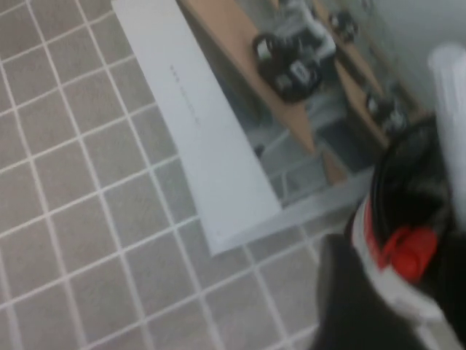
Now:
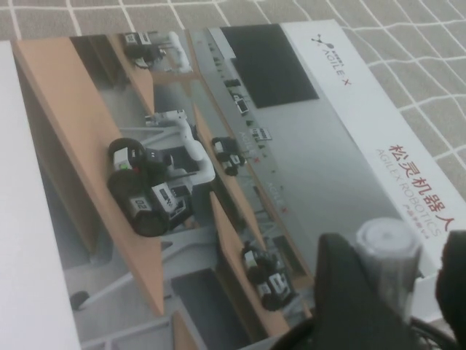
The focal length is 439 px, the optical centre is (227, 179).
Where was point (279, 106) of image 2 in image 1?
out of view
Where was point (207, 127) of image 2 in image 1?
[323, 7]
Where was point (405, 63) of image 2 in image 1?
out of view
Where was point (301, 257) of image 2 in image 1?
[415, 96]
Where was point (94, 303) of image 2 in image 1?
[269, 152]
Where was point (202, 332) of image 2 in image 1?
[343, 160]
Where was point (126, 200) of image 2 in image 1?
[273, 80]
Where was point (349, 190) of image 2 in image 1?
[453, 33]
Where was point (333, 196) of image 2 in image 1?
[440, 41]
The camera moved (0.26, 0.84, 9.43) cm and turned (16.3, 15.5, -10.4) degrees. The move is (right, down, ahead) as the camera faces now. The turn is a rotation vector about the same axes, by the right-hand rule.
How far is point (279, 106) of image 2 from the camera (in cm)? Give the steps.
In image 1: out of view, so can't triangulate
Estimated depth ≈ 29.7 cm
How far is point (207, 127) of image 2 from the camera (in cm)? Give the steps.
In image 1: (323, 7)
Lens distortion: small
Without the rotation = (323, 7) rotated by (-16.3, -15.5, 10.4) degrees = (216, 150)
Disparity in y = 150 − 127 = 23 px
Pixels from centre = 150 − 179 = -29 px
Depth = (focal length × move down − pixels from centre × move ahead) / disparity = (439 × 0.84 − (-29) × 9.43) / 23 = (368.76 − (-273.47)) / 23 = 642.23 / 23 = 27.9 cm
